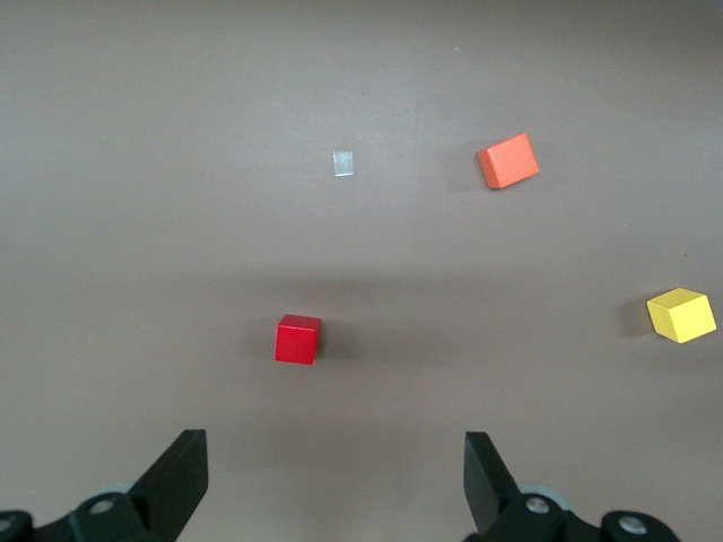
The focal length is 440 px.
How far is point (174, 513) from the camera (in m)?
0.12
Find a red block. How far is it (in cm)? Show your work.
Pixel: (297, 332)
Endpoints: (295, 362), (300, 316)
Size in pixels = √((300 − 295)² + (362 − 316)²) = 46 px
Physical size ≈ 5.9 cm
Depth = focal length × physical size / size in pixels = 440 × 5.9 / 46 = 56.4 cm
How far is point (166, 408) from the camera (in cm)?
61.4
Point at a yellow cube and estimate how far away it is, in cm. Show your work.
Pixel: (681, 313)
Endpoints: (672, 290), (691, 339)
Size in pixels = √((691 − 672)² + (339 − 290)²) = 53 px
Physical size ≈ 6.7 cm
Depth = focal length × physical size / size in pixels = 440 × 6.7 / 53 = 55.6 cm
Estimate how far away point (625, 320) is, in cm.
59.4
